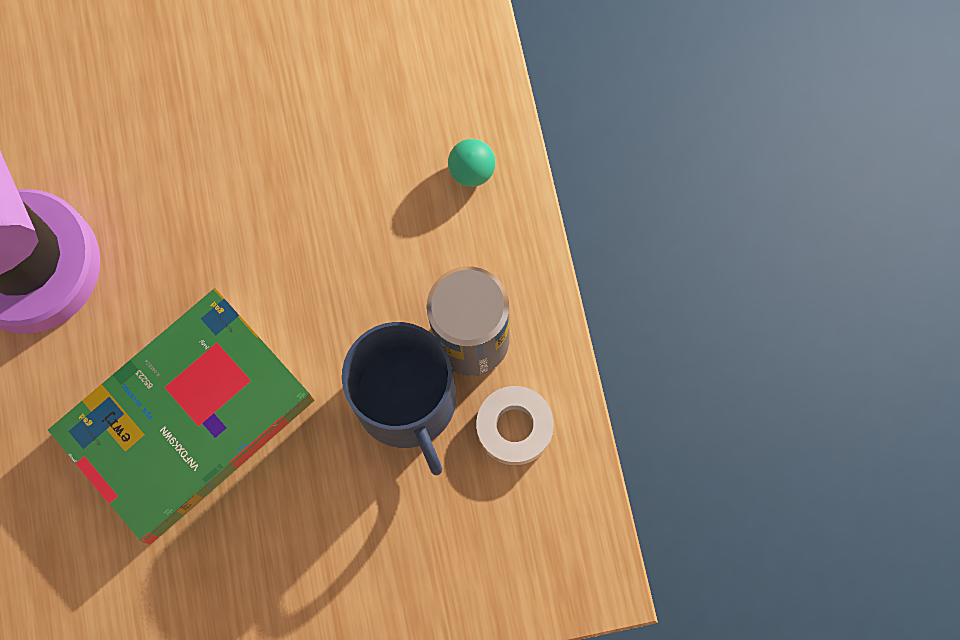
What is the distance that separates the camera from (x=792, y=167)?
2062 millimetres

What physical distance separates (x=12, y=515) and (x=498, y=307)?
46.3 cm

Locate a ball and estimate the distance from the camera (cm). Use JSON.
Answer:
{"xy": [471, 162], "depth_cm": 122.1}

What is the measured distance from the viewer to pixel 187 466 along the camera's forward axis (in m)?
1.170

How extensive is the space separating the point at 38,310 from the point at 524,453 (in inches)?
17.25

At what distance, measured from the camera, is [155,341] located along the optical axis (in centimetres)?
119.7

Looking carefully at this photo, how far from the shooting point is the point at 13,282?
1.172 metres

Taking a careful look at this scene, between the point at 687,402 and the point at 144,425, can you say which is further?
the point at 687,402

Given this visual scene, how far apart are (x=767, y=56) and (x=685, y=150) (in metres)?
0.198

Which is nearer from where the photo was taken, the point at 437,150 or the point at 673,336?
the point at 437,150

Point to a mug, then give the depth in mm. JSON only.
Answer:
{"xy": [401, 387], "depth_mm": 1211}

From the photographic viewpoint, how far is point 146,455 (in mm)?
1173

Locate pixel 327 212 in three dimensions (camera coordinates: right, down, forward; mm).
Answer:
(-138, -97, 1256)

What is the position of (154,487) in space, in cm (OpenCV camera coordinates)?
(-27.3, 14.1, 116.6)

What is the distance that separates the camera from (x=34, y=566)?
1184 mm

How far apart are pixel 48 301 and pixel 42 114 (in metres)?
0.195

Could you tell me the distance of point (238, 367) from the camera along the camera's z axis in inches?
46.84

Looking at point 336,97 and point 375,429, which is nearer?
point 375,429

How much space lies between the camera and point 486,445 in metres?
1.181
